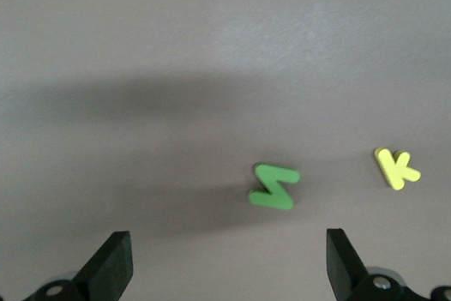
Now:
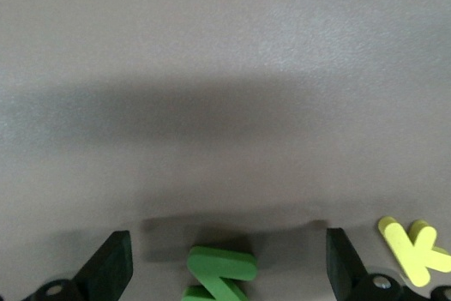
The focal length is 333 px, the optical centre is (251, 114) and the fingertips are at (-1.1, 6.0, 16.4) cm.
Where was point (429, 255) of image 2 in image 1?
[404, 170]
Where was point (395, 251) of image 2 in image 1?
[383, 167]
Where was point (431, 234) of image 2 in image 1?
[407, 157]
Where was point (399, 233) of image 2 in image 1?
[387, 156]
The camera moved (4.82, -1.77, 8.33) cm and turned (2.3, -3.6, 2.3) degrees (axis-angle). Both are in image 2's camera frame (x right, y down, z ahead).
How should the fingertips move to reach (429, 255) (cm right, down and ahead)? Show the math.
In image 1: (404, 170)
Lens distortion: small
With the camera's turn undone = (404, 170) rotated by (-2.3, 3.6, -2.3) degrees = (434, 179)
Parallax in y = 179 − 255 = -76 px
Pixels from centre = 179 − 114 = 65 px
Depth = (focal length × move down − pixels from centre × move ahead) ÷ parallax = (333 × (-1.77) − 65 × 8.33) ÷ (-76) = (-589.41 − 541.45) ÷ (-76) = -1130.86 ÷ (-76) = 14.9 cm
Right of the camera ≈ 8.1 cm
Down from the camera ≈ 6.4 cm
From the fingertips = (right, down, depth) − fingertips = (8.1, 6.4, 14.9) − (-1.1, 6.0, 16.4) = (9.2, 0.4, -1.5) cm
Would closing now pinch that exact spot? no
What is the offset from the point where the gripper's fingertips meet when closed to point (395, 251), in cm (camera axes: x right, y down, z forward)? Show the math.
In image 1: (383, 167)
Lens distortion: small
With the camera's turn undone = (383, 167) rotated by (-2.3, 3.6, -2.3) degrees = (411, 177)
Parallax in y = 177 − 251 = -74 px
Pixels from centre = 177 − 114 = 63 px
Depth = (focal length × move down − pixels from centre × move ahead) ÷ parallax = (333 × (-1.77) − 63 × 8.33) ÷ (-74) = (-589.41 − 524.79) ÷ (-74) = -1114.2 ÷ (-74) = 15.1 cm
Right of the camera = (x − centre x) × depth ÷ focal length = (395 − 251) × 15.1 ÷ 333 = 6.5 cm
Down from the camera = (y − centre y) × depth ÷ focal length = (251 − 114) × 15.1 ÷ 333 = 6.2 cm
From the fingertips = (right, down, depth) − fingertips = (6.5, 6.2, 15.1) − (-1.1, 6.0, 16.4) = (7.6, 0.2, -1.3) cm
Would closing now pinch that exact spot? no
